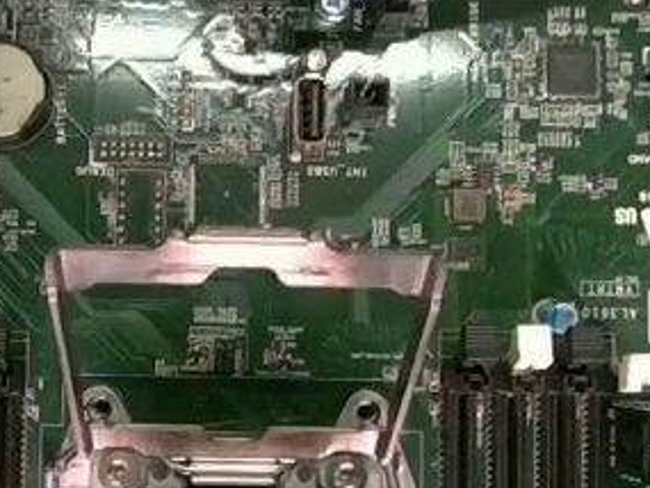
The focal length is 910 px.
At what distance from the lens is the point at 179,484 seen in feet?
0.582

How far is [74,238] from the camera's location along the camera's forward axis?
0.188 m

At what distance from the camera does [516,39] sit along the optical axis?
20.4cm

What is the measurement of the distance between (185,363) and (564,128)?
96 millimetres

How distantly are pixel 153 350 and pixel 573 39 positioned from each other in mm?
113

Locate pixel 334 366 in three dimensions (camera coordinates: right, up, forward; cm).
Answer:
(0.2, -2.6, 19.1)

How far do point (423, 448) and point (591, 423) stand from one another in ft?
0.113

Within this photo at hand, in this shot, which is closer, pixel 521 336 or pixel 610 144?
pixel 521 336

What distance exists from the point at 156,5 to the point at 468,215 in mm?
81

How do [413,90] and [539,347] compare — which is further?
[413,90]

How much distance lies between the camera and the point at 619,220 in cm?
20.2

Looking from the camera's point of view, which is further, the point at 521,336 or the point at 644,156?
the point at 644,156

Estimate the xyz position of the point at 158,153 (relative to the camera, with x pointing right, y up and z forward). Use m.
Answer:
(-0.036, 0.019, 0.191)

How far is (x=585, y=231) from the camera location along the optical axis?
201 millimetres

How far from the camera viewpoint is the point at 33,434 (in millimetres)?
181

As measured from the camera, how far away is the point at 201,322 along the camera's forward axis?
0.619 ft

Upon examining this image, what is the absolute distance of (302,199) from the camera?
0.638 feet

